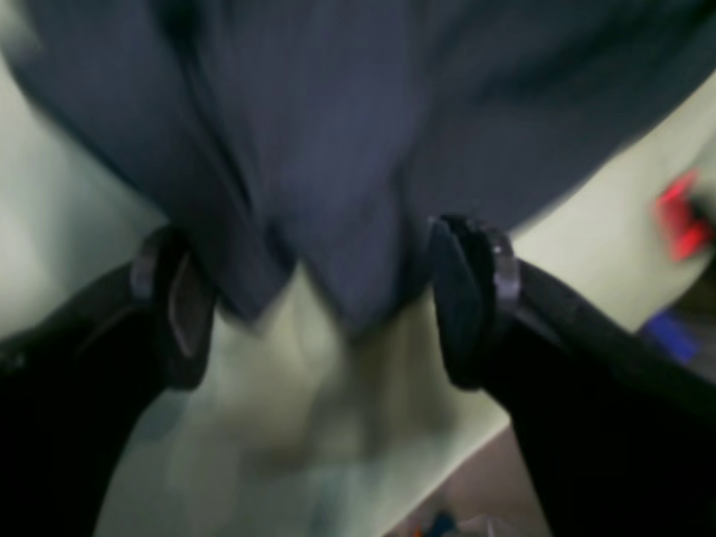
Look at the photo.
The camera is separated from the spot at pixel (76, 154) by 112 millimeters.
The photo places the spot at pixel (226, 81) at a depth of 116 millimeters.
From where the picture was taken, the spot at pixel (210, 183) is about 115 millimeters away.
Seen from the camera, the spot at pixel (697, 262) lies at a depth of 207 millimeters.
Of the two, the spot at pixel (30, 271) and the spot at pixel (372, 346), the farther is the spot at pixel (372, 346).
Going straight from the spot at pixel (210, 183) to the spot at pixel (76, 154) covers 40 millimeters.
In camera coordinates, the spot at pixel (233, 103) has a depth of 117 millimeters.
